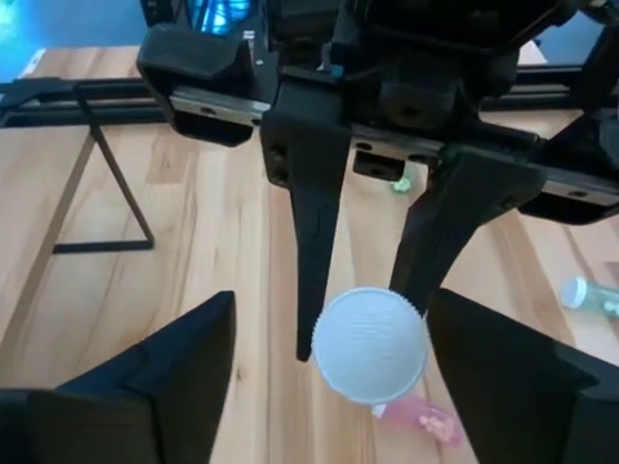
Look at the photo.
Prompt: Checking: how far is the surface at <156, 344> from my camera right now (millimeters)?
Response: Approximately 73 millimeters.

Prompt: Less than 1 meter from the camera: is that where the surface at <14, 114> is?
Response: Yes.

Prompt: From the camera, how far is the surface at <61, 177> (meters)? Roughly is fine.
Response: Approximately 0.26 meters.

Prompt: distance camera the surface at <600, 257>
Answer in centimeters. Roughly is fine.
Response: Maybe 41 centimeters.

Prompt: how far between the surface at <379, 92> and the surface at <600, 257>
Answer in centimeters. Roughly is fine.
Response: Around 37 centimeters, point to point.

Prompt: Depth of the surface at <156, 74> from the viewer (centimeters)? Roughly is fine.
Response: I'd estimate 14 centimeters.

